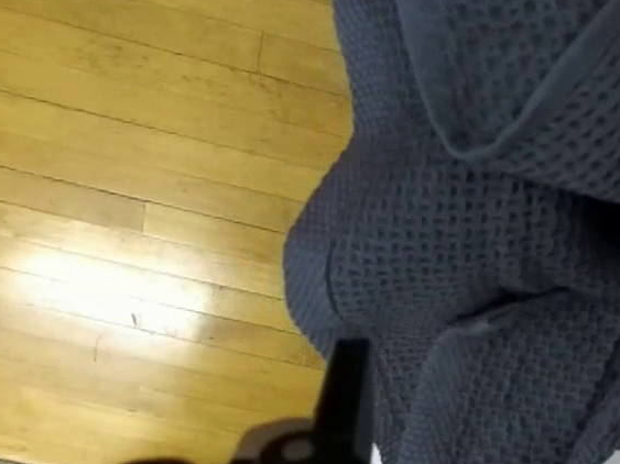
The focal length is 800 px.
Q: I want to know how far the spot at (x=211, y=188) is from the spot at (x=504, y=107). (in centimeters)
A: 105.7 cm.
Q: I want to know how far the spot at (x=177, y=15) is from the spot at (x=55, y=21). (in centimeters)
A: 16.4 cm.
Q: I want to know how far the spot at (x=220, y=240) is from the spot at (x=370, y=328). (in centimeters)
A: 102.1 cm.
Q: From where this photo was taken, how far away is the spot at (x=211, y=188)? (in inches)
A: 48.3 in.
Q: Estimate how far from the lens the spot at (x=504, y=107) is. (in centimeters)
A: 18.5 cm.
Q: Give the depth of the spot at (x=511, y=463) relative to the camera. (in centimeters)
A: 26.0 cm.
